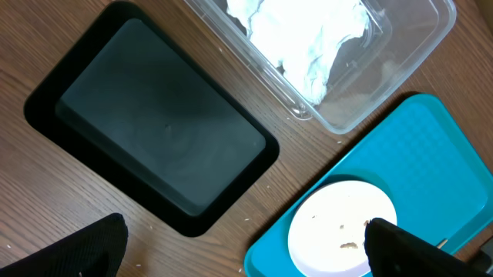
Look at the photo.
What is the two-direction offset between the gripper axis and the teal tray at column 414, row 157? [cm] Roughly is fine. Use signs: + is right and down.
(28, 14)
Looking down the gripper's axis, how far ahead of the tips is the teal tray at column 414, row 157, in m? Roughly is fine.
0.29
